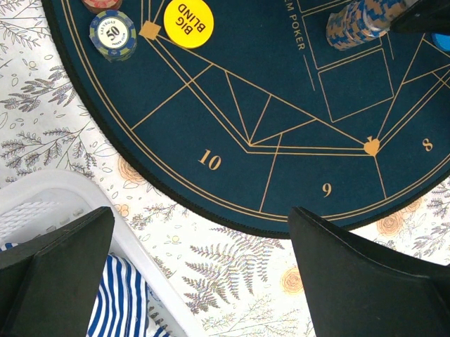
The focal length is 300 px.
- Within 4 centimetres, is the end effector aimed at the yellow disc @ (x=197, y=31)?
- yes
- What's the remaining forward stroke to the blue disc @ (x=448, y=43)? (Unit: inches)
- Close to 11 inches.
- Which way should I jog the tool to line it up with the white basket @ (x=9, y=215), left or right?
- It's left for the white basket @ (x=9, y=215).
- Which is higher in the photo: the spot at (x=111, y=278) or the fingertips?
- In the photo, the fingertips appear higher than the spot at (x=111, y=278).
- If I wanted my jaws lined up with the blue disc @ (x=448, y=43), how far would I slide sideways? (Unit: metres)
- From here, 0.29 metres right.
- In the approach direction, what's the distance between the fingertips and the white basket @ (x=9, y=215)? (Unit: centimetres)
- The white basket @ (x=9, y=215): 4 centimetres.
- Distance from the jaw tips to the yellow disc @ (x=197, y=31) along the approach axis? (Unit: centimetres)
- Estimated 22 centimetres.
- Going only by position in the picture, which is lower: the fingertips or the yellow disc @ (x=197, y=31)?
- The fingertips are lower in the picture.
